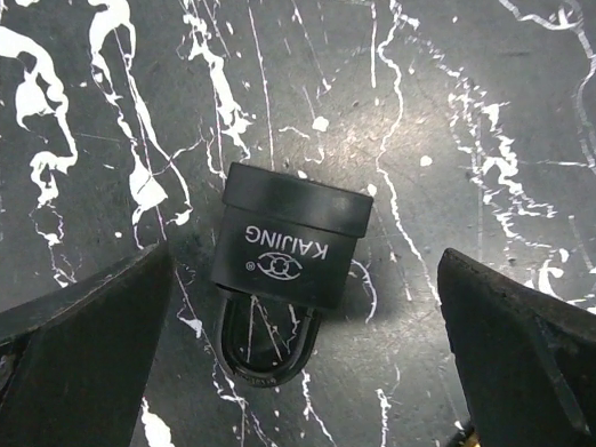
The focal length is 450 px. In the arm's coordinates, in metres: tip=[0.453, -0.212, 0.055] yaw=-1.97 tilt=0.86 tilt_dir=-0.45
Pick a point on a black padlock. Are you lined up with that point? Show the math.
Black padlock: pixel (291, 230)
Where the gripper would land if lowered straight down: (300, 249)
Offset right in the picture ≈ -0.003 m
Offset up in the picture ≈ 0.007 m
Picture right, in the arm's axes = (cos(yaw), sin(yaw)) = (cos(-1.97), sin(-1.97)) = (-0.389, -0.921)
Picture up, in the arm's axes = (-sin(yaw), cos(yaw)) = (0.921, -0.389)
Move = offset right × picture right + offset up × picture up = -0.003 × (-0.389, -0.921) + 0.007 × (0.921, -0.389) = (0.008, 0.000) m
New position = tip + move = (0.453, -0.212) + (0.008, 0.000) = (0.461, -0.212) m
Distance to move = √(0.008² + 0.000²) = 0.008 m
Lined up (within 0.02 m)? 0.008 < 0.02, so yes
